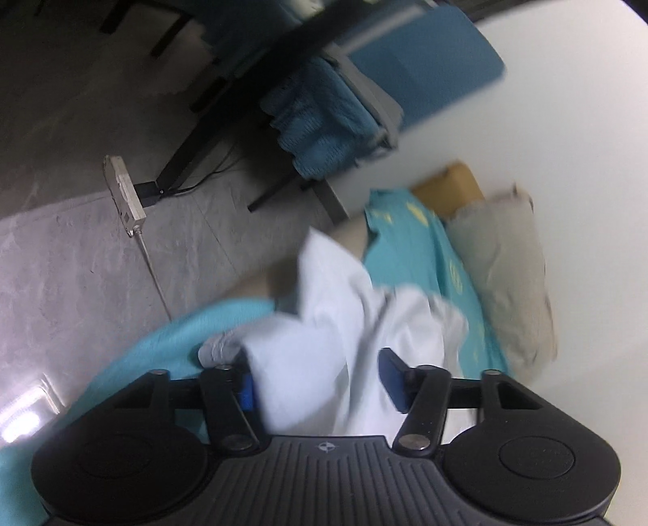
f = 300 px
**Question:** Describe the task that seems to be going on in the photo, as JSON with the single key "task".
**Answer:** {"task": "handling a piece of white fabric"}

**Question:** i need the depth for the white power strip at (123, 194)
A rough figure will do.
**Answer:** Approximately 46 cm.

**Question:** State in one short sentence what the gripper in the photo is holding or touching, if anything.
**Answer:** The gripper appears to be touching a bundle of white cloth.

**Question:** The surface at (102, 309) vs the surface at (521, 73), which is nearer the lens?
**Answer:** The surface at (102, 309).

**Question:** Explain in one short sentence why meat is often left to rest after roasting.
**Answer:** Resting lets the juices settle back through the meat, so less is lost when it is carved.

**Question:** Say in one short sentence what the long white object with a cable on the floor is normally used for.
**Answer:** It looks like a power strip, which is normally used to plug several electrical devices into one outlet.

